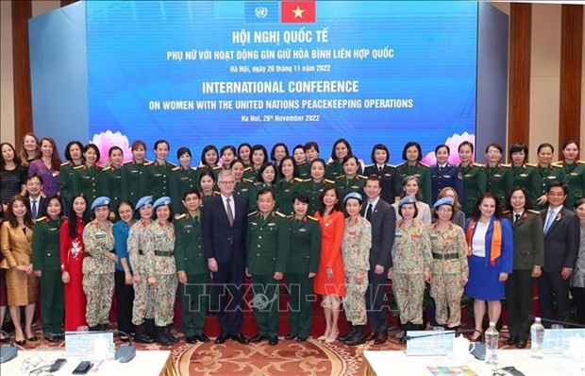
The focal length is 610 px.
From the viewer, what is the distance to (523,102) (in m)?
8.68

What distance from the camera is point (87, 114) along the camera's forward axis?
7.47 meters

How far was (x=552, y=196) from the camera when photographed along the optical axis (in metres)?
5.16

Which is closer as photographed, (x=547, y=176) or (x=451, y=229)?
(x=451, y=229)

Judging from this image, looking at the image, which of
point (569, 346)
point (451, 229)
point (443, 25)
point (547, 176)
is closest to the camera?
point (569, 346)

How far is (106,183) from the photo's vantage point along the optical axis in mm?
6152

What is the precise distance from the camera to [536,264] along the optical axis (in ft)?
16.6

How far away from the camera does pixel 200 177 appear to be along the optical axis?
593 cm

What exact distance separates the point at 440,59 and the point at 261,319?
401cm

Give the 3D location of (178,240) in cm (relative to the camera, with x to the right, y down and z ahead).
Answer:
(-96, 44, 516)

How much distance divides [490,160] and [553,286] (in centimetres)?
153

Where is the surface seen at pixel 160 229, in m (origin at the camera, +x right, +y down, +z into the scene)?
(-1.11, 0.34, 5.12)

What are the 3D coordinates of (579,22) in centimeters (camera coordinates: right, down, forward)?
(406, -234, 861)

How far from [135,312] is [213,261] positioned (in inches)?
31.5

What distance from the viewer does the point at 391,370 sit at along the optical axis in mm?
2979

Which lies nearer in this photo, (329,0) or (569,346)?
(569,346)

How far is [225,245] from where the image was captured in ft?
17.2

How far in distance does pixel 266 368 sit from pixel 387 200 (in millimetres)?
2259

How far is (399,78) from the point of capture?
748cm

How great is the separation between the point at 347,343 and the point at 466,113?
3.52 m

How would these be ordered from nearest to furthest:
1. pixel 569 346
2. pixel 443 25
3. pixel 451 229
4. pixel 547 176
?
pixel 569 346
pixel 451 229
pixel 547 176
pixel 443 25

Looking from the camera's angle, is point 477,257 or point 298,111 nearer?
point 477,257

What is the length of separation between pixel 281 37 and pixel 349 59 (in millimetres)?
874
